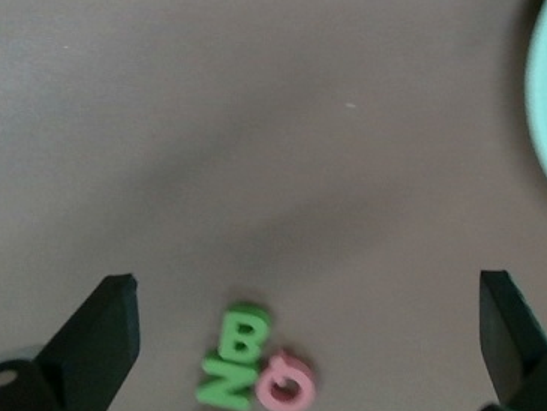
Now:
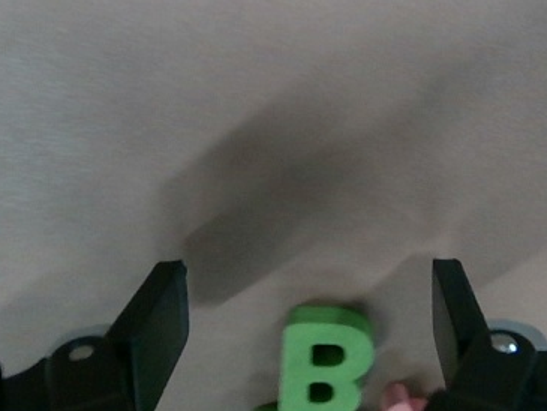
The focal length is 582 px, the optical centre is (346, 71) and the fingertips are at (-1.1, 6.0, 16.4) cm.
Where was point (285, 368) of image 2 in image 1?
[224, 333]
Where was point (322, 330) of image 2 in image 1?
[244, 317]
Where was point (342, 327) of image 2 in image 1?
[254, 317]
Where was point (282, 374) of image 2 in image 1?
[222, 336]
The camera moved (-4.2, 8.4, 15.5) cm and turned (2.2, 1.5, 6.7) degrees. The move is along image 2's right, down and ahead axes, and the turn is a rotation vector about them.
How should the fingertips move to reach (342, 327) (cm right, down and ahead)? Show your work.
In image 1: (254, 317)
Lens distortion: small
With the camera's turn undone = (254, 317) rotated by (-2.2, -1.5, -6.7) degrees = (268, 355)
Shift in x = 268 - 342 = -74 px
Pixels from centre = 268 - 346 = -78 px
Depth = (focal length * move right - pixels from centre * move ahead) / shift = (582 * (-4.2) - (-78) * 15.5) / (-74) = (-2444.4 - (-1209)) / (-74) = -1235.4 / (-74) = 16.7 cm
Right of the camera = (x - centre x) * depth / focal length = (342 - 346) * 16.7 / 582 = -0.1 cm
Down from the camera = (y - centre y) * depth / focal length = (327 - 71) * 16.7 / 582 = 7.3 cm
From the fingertips = (right, down, depth) - fingertips = (-0.1, 7.3, 16.7) - (-1.1, 6.0, 16.4) = (1.0, 1.3, 0.3) cm
Would closing now pinch that exact spot? maybe
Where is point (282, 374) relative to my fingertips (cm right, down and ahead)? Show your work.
In image 1: (222, 336)
Lens distortion: small
With the camera's turn undone = (222, 336) rotated by (-2.2, -1.5, -6.7) degrees = (237, 379)
Shift in x = 237 - 282 = -45 px
Pixels from centre = 237 - 346 = -109 px
Depth = (focal length * move right - pixels from centre * move ahead) / shift = (582 * (-4.2) - (-109) * 15.5) / (-45) = (-2444.4 - (-1689.5)) / (-45) = -754.9 / (-45) = 16.8 cm
Right of the camera = (x - centre x) * depth / focal length = (282 - 346) * 16.8 / 582 = -1.8 cm
Down from the camera = (y - centre y) * depth / focal length = (374 - 71) * 16.8 / 582 = 8.7 cm
From the fingertips = (right, down, depth) - fingertips = (-1.8, 8.7, 16.8) - (-1.1, 6.0, 16.4) = (-0.7, 2.7, 0.4) cm
Would closing now pinch that exact spot? no
